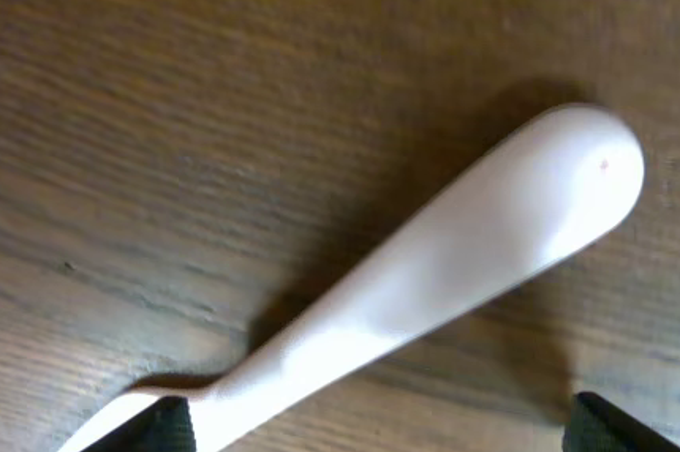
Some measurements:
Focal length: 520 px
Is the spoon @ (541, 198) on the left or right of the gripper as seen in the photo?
right
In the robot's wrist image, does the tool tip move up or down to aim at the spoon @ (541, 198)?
up
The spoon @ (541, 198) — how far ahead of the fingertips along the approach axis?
0.6 cm
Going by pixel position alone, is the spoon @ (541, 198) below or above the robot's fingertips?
above
